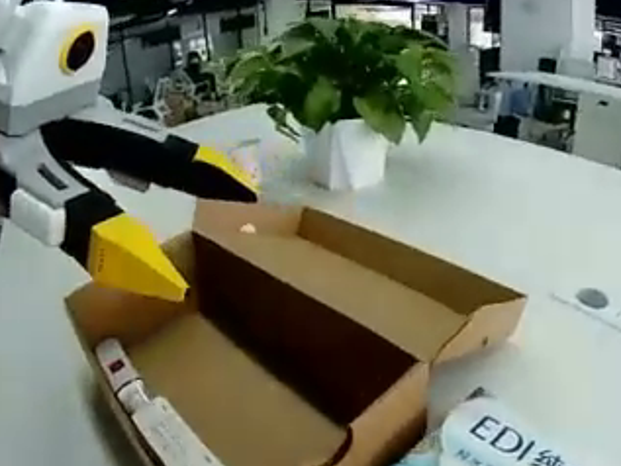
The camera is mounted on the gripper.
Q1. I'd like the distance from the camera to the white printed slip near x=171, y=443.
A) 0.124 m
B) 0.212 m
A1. B

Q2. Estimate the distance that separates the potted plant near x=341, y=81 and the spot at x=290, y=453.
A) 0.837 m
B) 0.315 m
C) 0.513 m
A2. C

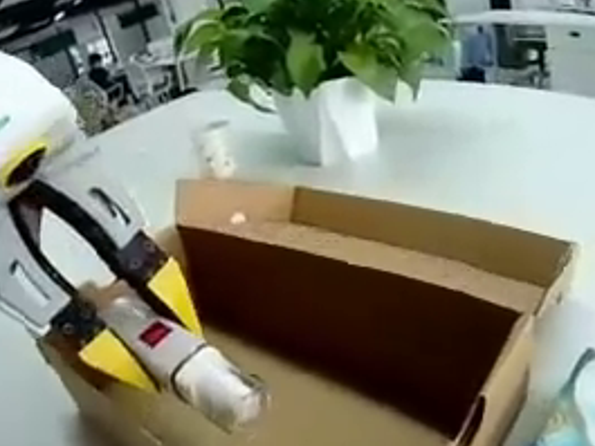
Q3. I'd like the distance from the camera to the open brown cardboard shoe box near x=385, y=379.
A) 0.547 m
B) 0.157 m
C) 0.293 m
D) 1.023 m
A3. C

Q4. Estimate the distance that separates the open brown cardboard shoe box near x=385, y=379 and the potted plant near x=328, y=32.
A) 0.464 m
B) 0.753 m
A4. A

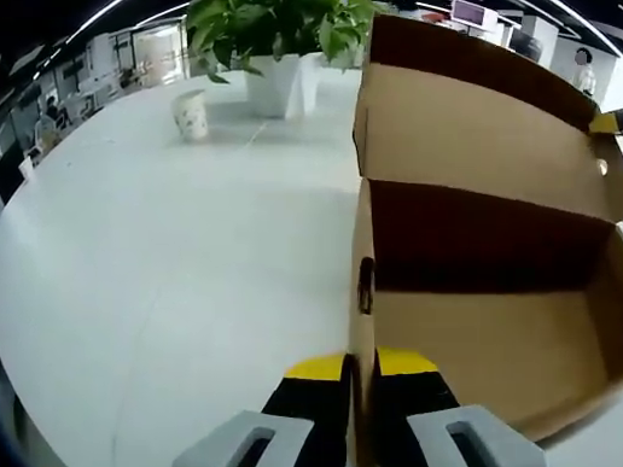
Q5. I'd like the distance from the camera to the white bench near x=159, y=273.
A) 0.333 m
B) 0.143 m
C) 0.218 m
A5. C

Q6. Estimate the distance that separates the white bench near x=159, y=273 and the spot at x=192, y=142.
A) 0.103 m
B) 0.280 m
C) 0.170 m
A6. B

